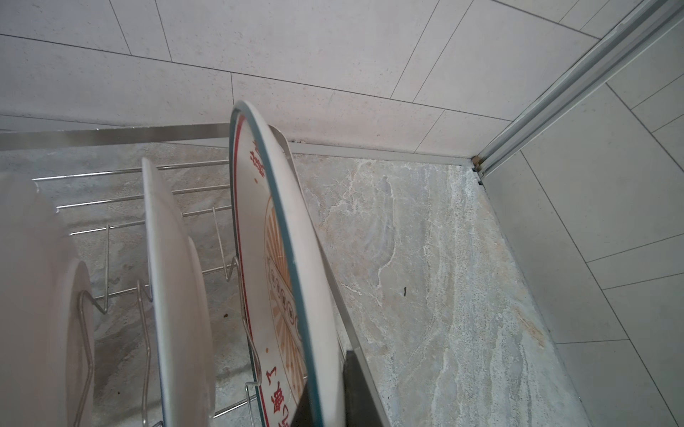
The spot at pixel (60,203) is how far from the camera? 9.4 inches from the camera.
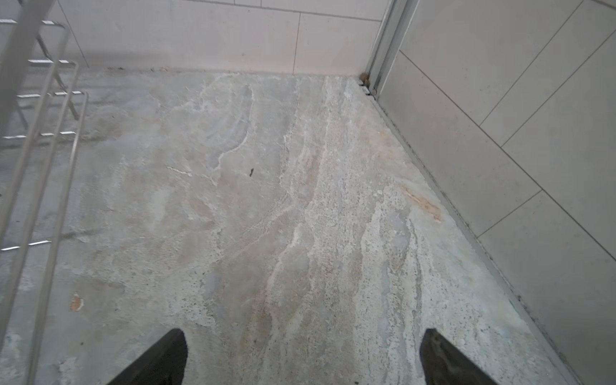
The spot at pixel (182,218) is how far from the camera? 8.1 inches from the camera.
